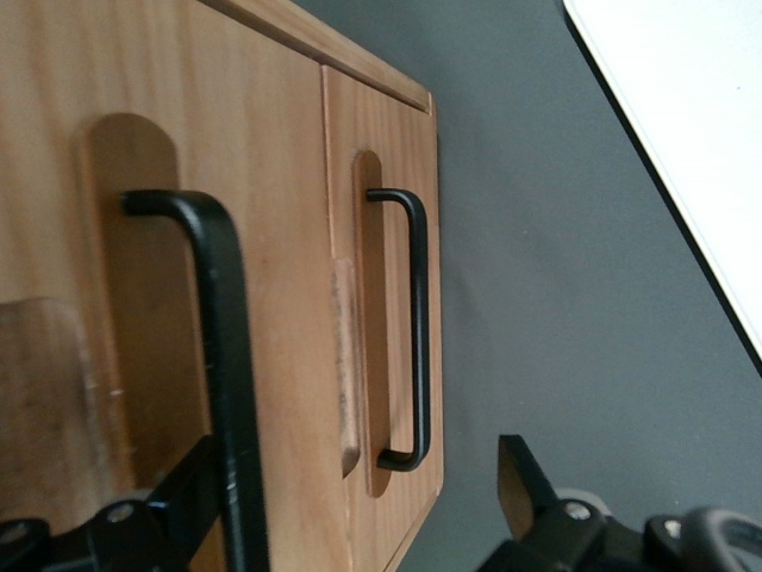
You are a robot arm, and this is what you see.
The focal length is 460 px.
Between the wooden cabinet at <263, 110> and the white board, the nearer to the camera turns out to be the wooden cabinet.
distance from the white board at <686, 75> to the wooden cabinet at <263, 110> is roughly 28 centimeters
